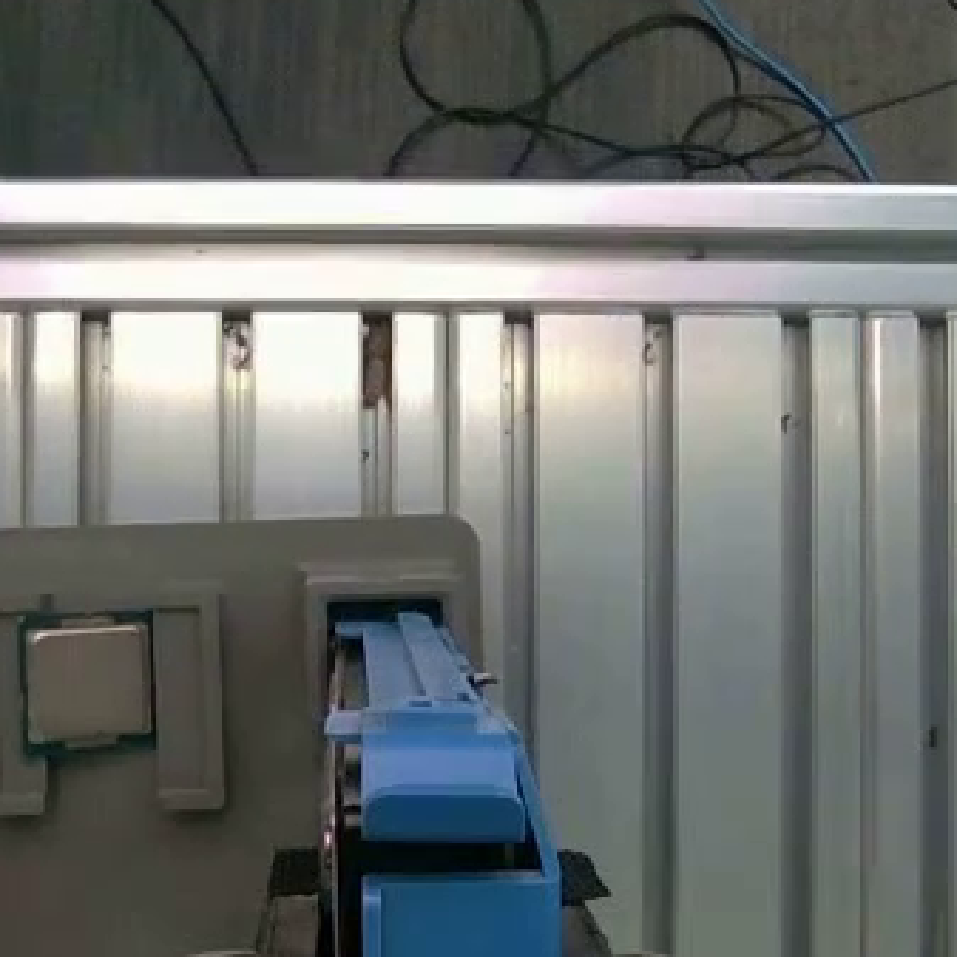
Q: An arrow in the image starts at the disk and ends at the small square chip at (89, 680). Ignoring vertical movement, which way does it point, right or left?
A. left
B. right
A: A
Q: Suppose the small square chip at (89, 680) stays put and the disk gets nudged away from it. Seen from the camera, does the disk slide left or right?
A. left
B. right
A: B
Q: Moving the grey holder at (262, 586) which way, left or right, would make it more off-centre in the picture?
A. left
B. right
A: A
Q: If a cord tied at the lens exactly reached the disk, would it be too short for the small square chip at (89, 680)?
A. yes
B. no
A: A
